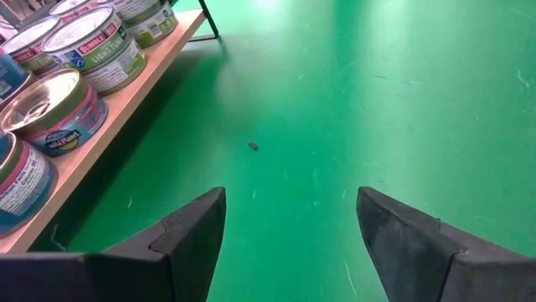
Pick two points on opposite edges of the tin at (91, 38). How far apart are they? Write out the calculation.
Real size: about 7.5 cm
Edge pixels: (55, 59), (120, 23)
Apparent size = sqrt((120 - 55)^2 + (59 - 23)^2) = 74 px
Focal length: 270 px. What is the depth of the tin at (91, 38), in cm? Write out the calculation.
Depth = focal length * real size / apparent size = 270 * 7.5 / 74 = 27.4 cm
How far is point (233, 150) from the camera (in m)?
0.262
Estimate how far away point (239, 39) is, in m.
0.393
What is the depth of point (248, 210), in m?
0.217
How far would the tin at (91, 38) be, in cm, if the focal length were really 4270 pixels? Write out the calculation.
Depth = focal length * real size / apparent size = 4270 * 7.5 / 74 = 432.8 cm
